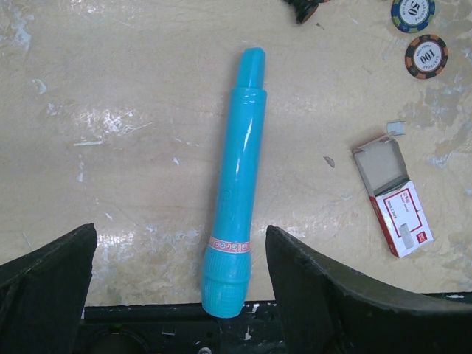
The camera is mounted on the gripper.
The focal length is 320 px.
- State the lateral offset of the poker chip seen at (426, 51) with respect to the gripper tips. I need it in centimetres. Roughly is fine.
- Just about 22 cm to the right.
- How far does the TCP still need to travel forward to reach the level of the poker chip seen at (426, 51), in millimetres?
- Close to 202 mm.
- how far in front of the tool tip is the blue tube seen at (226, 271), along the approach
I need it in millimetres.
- 41 mm forward.
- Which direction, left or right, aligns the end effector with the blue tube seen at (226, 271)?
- I'm going with right.
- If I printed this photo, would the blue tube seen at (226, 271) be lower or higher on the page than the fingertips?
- The blue tube seen at (226, 271) is lower in the photo.
